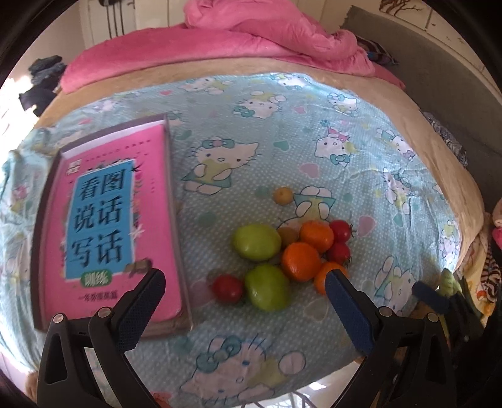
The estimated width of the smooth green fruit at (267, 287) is 4 cm.
